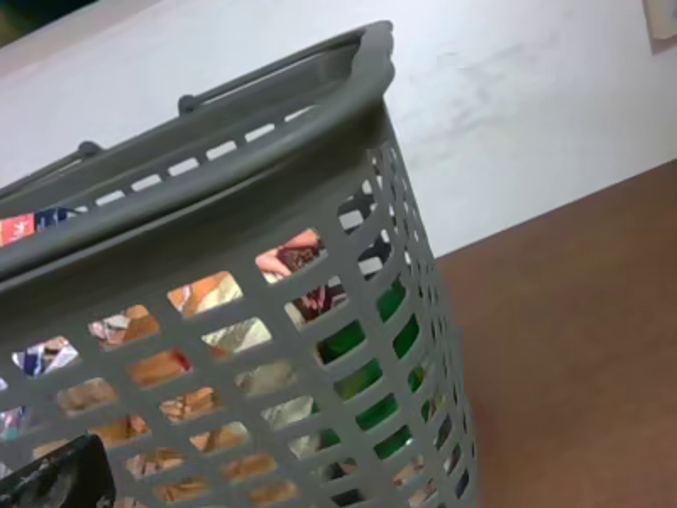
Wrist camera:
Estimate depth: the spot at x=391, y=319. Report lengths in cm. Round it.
24cm
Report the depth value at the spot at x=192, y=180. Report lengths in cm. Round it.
17cm
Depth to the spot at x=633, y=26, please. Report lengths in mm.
537mm
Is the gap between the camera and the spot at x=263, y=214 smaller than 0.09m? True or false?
False
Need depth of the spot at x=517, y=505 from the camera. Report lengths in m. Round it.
0.33m
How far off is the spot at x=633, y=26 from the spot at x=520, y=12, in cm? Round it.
12cm
